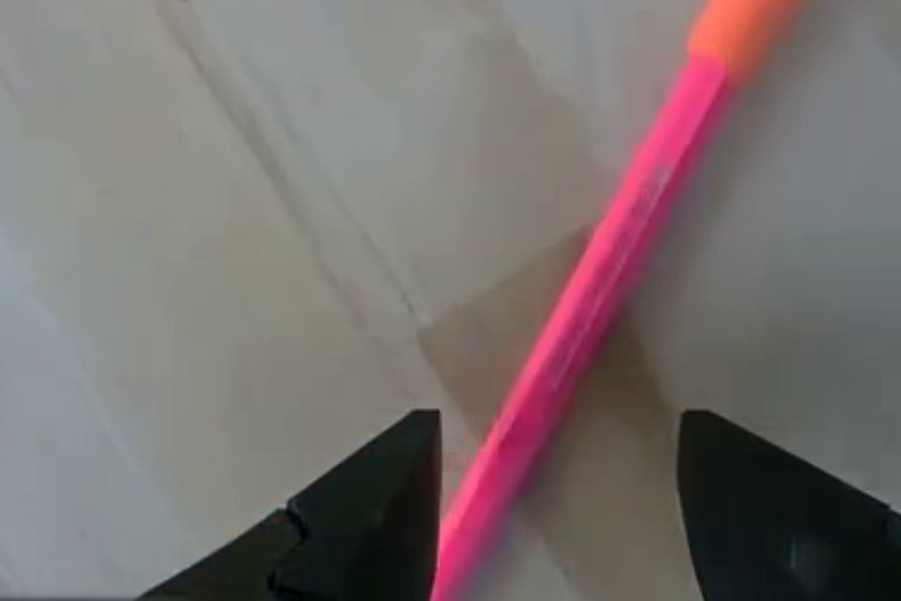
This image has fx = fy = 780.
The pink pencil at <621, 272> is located 27 millimeters from the end effector's fingertips.
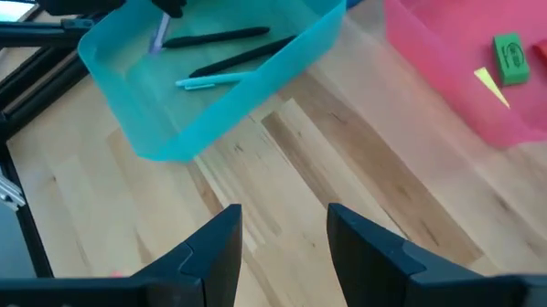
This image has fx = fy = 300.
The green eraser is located 304 millimeters from the end effector's fingertips.
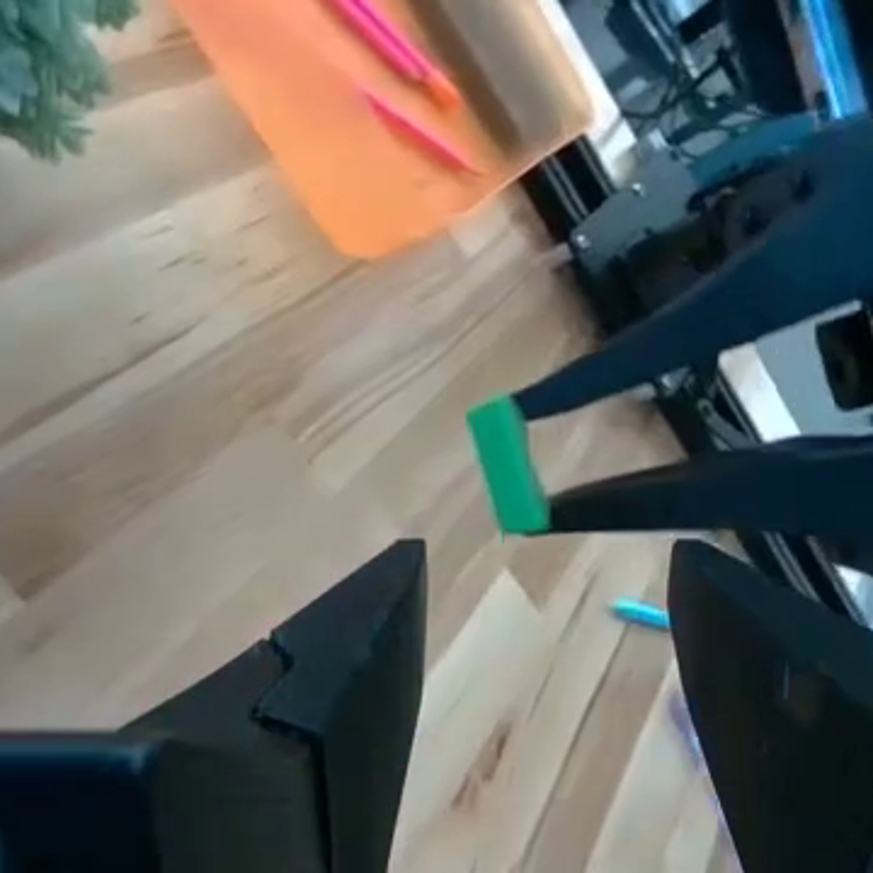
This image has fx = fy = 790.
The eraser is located 25 millimeters from the end effector's fingertips.
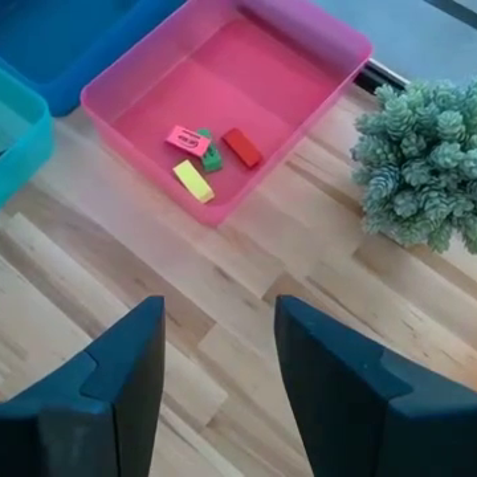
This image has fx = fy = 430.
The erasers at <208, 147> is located 370 millimeters from the end effector's fingertips.
